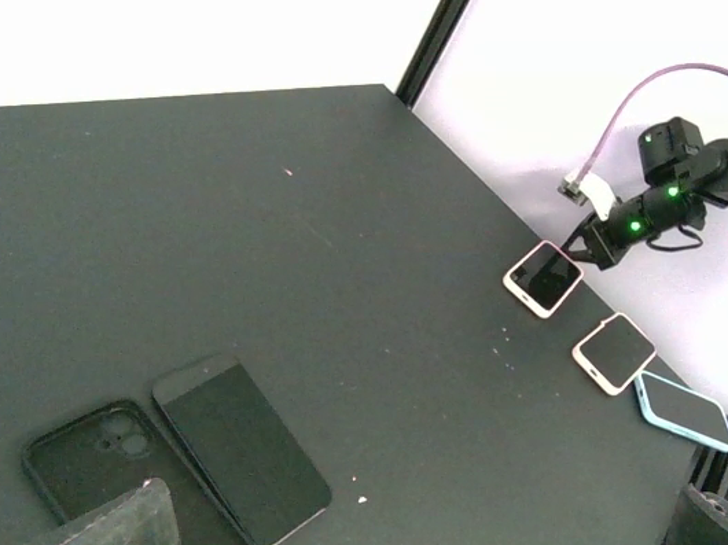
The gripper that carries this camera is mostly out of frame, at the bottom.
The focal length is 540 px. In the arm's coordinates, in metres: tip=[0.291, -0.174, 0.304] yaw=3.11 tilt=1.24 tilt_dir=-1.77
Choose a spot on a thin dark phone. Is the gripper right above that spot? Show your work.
Thin dark phone: at (99, 456)
Going straight down, the gripper lands: below the image
Error right in the image ~ -0.096 m
Error up in the image ~ 0.135 m
Image right, in the arm's axes = (cos(yaw), sin(yaw)) = (cos(3.11), sin(3.11)) = (-1.000, 0.032)
Image up, in the arm's axes = (-sin(yaw), cos(yaw)) = (-0.032, -1.000)
Move = error right * image right + error up * image up = -0.096 * (-1.000, 0.032) + 0.135 * (-0.032, -1.000) = (0.092, -0.138) m
Target = tip + move = (0.291, -0.174) + (0.092, -0.138) = (0.383, -0.312) m
Distance to move = sqrt(0.092**2 + (-0.138)**2) = 0.166 m
Lined up (within 0.02 m)? 0.166 >= 0.02, so no
